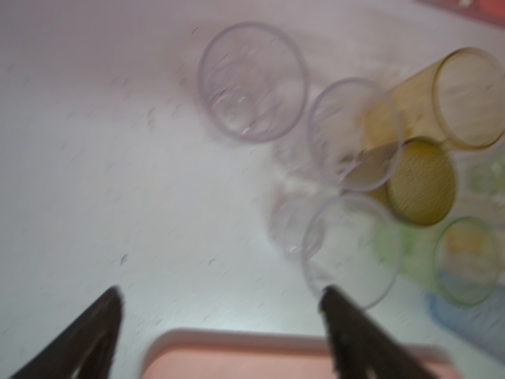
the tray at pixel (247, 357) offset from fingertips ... 1.1 in right, 7.4 in down and 2.9 in forward
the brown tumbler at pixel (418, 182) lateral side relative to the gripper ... right
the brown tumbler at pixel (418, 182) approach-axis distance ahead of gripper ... 4.5 in
